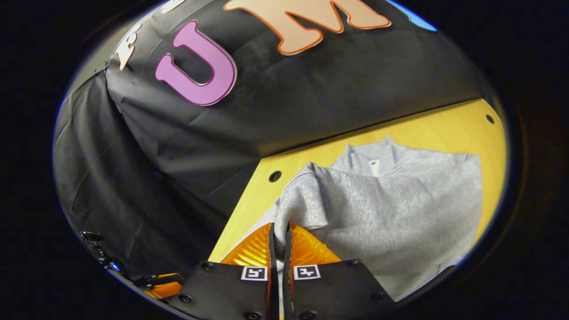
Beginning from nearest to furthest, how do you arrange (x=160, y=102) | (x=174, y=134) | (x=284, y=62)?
(x=284, y=62) → (x=160, y=102) → (x=174, y=134)

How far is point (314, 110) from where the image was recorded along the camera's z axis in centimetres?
42.7

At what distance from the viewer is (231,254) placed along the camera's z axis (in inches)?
3.04

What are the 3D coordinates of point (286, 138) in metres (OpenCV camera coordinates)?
(0.006, -0.083, 0.509)

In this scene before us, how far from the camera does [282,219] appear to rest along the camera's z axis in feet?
0.405

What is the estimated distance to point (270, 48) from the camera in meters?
0.299

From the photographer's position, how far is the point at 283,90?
1.293 feet

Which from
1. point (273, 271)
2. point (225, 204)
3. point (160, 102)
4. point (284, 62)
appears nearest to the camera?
point (273, 271)

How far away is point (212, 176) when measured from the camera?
25.00 inches

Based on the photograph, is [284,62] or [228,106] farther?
[228,106]

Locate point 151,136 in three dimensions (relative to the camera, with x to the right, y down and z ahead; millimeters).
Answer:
(-633, -129, 508)

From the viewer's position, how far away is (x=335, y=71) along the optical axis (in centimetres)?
32.4

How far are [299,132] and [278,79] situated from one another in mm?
204

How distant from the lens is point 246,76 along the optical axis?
1.203 ft

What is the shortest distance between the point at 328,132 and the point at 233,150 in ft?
1.178

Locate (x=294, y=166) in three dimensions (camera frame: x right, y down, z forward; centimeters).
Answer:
(3.2, 2.2, 47.1)

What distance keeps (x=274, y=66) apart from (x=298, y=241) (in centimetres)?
43.4

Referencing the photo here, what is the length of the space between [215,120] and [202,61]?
240 mm

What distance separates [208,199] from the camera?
704 millimetres

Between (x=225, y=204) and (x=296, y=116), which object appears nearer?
(x=296, y=116)

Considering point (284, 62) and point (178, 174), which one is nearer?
point (284, 62)

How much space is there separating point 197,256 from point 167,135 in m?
0.695

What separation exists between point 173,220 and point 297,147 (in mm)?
707
